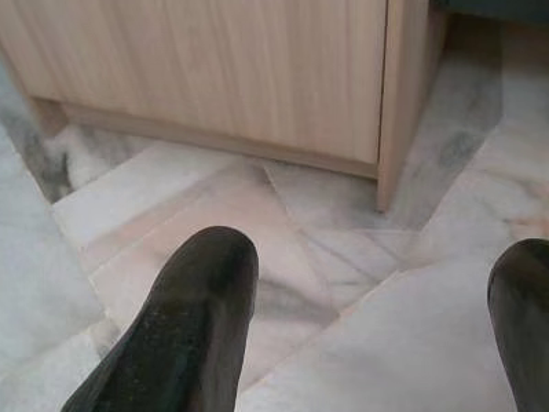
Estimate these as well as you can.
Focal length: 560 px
### Let me know the depth of point column 519, row 374. (in cm)
about 9.0 centimeters

### In this picture, how far from the camera is point column 65, row 313 (cm)?
about 73.4 centimeters

### Judging from the image, how far is point column 41, row 356 from point column 150, row 252 (cm)?
about 18.2 centimeters

### What's the distance from my viewpoint to point column 41, row 356 (cm)?
about 69.7 centimeters

### Report the point-to-point distance between point column 336, row 142 and point column 519, row 374. (in cm)
about 64.9 centimeters

### Camera-to-point column 336, row 142 range (cm)?
about 72.8 centimeters

### I'd like the distance from the camera to point column 278, row 234. (in cm)
about 78.2 centimeters

### Please verify whether the lens is less than 100 centimeters from point column 150, row 252. Answer yes or no.
yes

